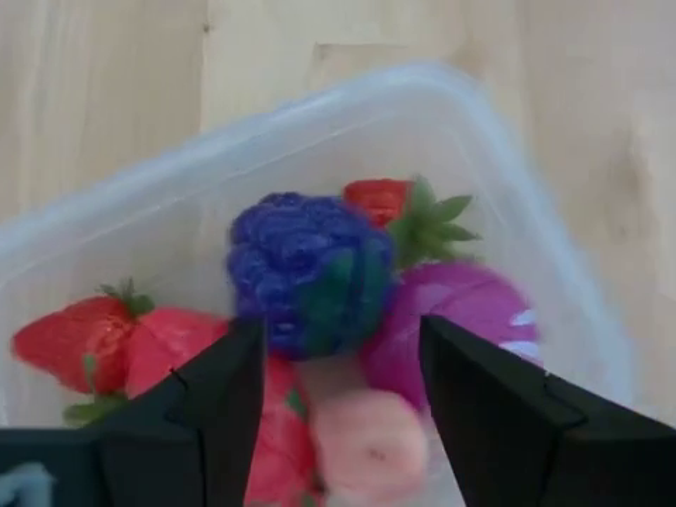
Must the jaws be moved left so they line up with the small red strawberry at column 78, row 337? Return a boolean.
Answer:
true
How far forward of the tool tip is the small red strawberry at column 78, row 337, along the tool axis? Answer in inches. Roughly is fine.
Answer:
1 inch
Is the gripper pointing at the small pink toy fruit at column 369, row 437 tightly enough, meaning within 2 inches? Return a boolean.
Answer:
true
